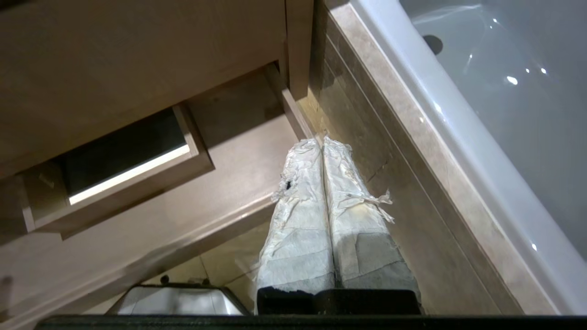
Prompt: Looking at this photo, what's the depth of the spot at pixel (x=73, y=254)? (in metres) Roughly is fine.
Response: About 0.76 metres from the camera.

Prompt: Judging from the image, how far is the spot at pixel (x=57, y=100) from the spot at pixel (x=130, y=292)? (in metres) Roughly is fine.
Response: My estimate is 0.50 metres.

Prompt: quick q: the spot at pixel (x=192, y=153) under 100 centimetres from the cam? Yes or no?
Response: Yes.

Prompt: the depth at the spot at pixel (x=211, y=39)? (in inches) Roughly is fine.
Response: I'd say 21 inches.

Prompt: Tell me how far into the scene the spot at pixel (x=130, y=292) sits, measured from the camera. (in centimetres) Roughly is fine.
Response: 75 centimetres from the camera.

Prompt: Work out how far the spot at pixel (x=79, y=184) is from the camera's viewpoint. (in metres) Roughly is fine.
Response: About 0.83 metres.

